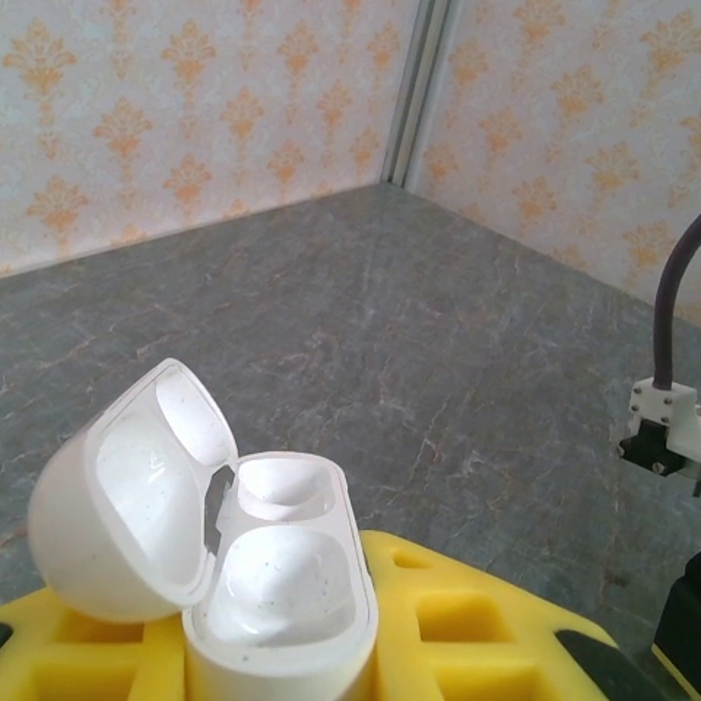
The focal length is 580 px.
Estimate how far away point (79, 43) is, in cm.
47.2
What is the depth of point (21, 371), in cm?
39.8
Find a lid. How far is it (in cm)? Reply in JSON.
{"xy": [116, 517], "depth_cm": 5.9}
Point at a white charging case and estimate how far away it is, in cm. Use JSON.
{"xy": [259, 561], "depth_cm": 6.8}
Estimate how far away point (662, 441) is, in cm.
26.1
